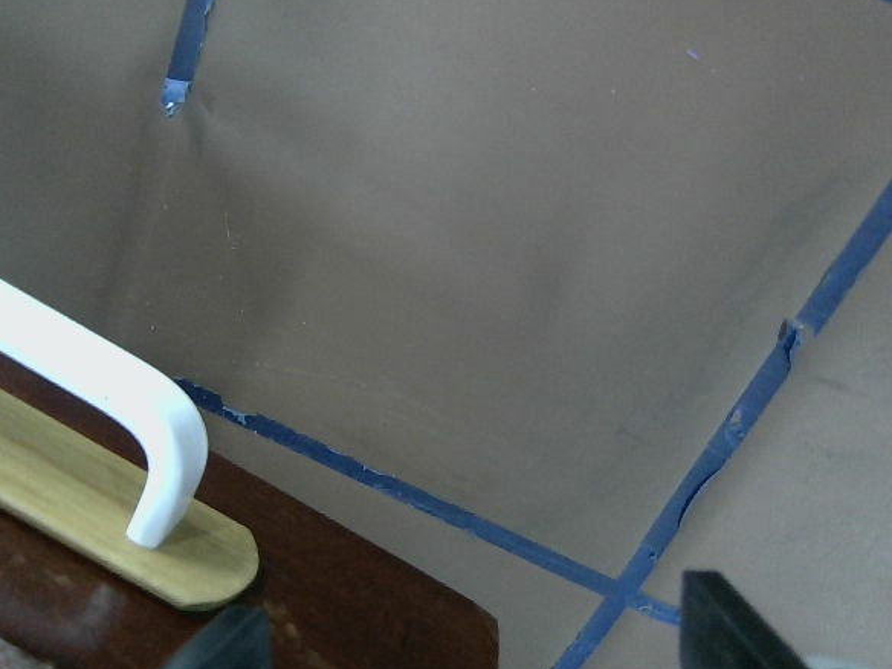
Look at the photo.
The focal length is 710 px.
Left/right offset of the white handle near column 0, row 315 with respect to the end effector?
Left 4 in.
